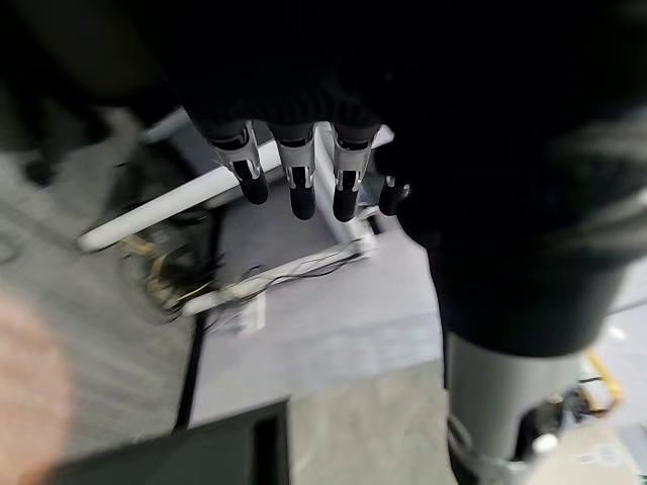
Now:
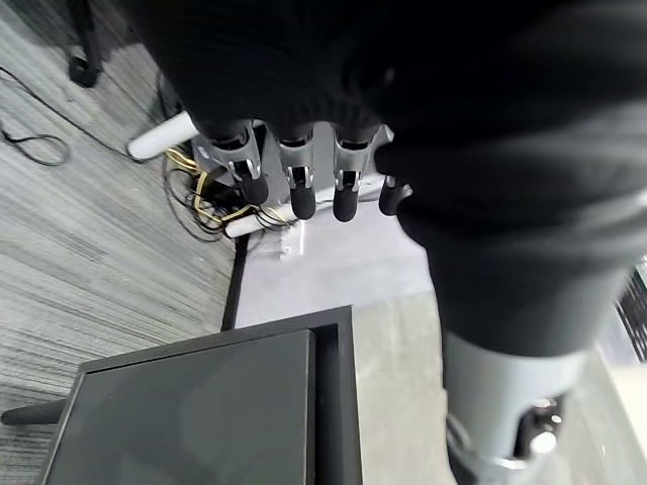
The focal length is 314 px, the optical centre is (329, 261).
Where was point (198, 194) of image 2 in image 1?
[153, 277]
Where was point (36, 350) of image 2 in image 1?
out of view
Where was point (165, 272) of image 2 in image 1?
[115, 360]
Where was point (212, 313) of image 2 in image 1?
[168, 397]
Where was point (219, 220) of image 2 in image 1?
[175, 301]
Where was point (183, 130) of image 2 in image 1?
[137, 220]
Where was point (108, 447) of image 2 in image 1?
out of view
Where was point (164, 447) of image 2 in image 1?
out of view
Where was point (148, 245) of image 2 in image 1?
[97, 333]
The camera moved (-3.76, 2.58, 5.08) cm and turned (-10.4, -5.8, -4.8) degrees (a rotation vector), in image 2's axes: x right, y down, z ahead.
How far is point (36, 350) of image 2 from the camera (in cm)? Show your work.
In image 1: out of view, so can't triangulate
Estimated depth ≈ 52.6 cm
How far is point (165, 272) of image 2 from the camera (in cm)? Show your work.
In image 1: (115, 360)
Lens distortion: small
Corrected for the turn = (115, 360) rotated by (10.4, 5.8, 4.8) degrees = (160, 281)
Parallax in y = 281 - 272 = 9 px, too small to triangulate
Estimated depth ≈ 79.7 cm
